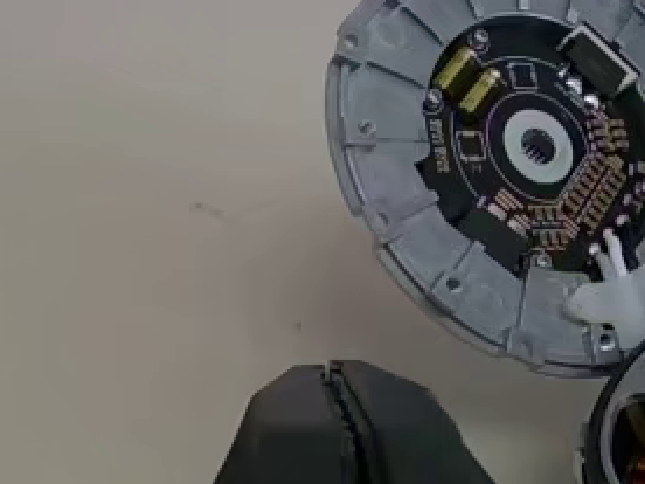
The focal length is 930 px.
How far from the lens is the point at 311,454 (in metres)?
0.074

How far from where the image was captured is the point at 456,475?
7.3 cm

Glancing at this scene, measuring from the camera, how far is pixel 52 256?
9.03 inches

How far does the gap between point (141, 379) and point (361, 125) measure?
0.077 meters

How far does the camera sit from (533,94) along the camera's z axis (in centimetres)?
17.4

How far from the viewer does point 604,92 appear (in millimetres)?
180

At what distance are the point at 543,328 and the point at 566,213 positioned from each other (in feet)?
0.075

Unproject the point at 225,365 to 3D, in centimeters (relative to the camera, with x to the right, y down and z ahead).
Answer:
(-2.1, 2.7, 19.8)

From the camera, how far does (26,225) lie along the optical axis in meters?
0.240

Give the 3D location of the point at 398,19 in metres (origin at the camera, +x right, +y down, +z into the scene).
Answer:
(0.012, -0.037, 0.160)

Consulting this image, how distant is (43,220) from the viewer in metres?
0.243

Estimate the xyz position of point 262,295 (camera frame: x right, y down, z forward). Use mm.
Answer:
(-15, 13, 220)

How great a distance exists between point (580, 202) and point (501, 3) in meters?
0.039

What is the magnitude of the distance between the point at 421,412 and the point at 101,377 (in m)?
0.126

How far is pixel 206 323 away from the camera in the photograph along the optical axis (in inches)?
8.24

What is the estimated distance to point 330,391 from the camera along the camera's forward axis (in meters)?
0.088

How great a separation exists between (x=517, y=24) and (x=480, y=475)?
118 millimetres
